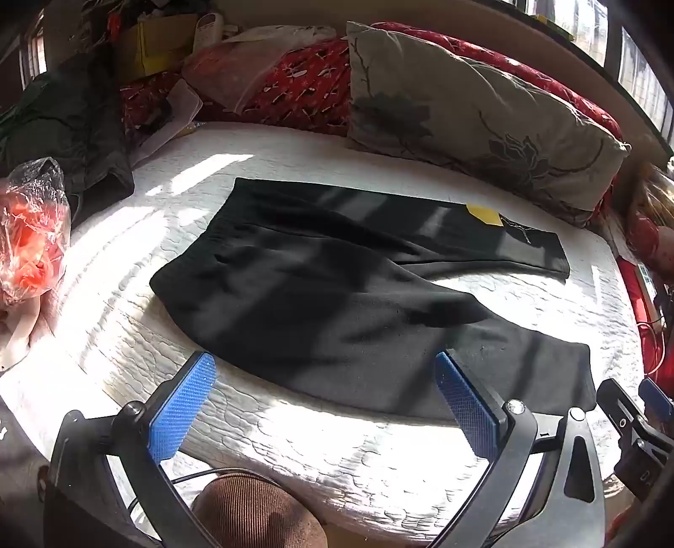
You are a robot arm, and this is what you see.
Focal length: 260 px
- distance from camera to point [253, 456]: 7.4 inches
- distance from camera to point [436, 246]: 11.1 inches
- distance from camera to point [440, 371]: 4.0 inches
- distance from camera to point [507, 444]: 1.9 inches
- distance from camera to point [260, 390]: 8.0 inches
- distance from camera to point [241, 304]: 9.0 inches
